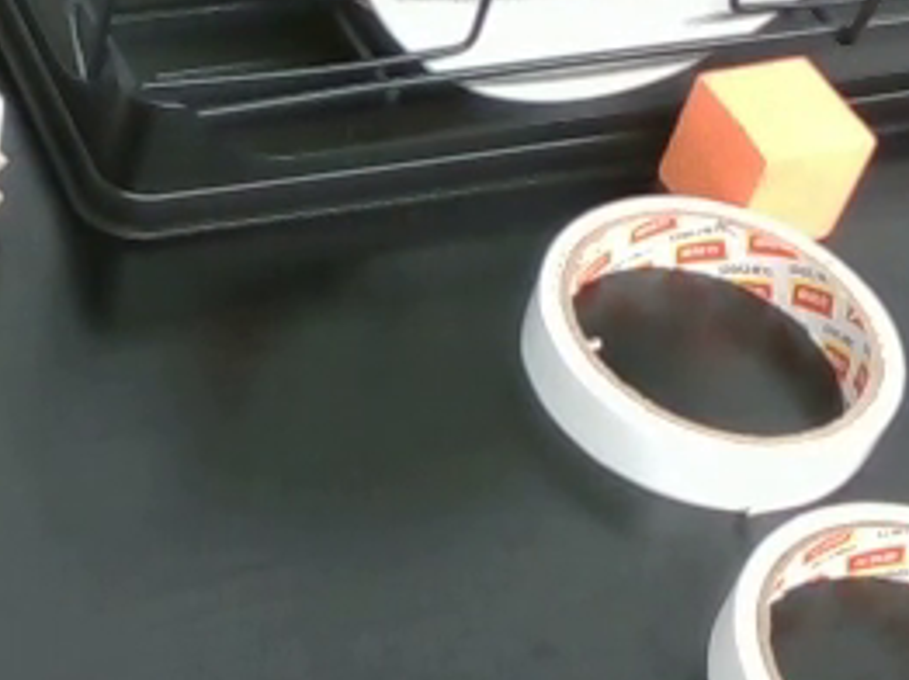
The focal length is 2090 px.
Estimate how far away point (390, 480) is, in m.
0.507
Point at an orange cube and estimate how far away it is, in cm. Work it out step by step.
Pixel: (768, 143)
Opposite edges: (685, 109), (864, 165)
Span in the image = sqrt((864 - 685)^2 + (165 - 109)^2) = 188 px
Actual span ≈ 5.0 cm
Depth = focal length * actual span / span in the image = 2090 * 5.0 / 188 = 55.6 cm
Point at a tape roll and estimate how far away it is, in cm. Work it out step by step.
Pixel: (671, 456)
Opposite edges: (543, 271), (879, 438)
Span in the image = sqrt((879 - 543)^2 + (438 - 271)^2) = 375 px
Actual span ≈ 9.3 cm
Depth = focal length * actual span / span in the image = 2090 * 9.3 / 375 = 51.8 cm
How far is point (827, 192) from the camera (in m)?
0.581
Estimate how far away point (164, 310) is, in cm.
53.7
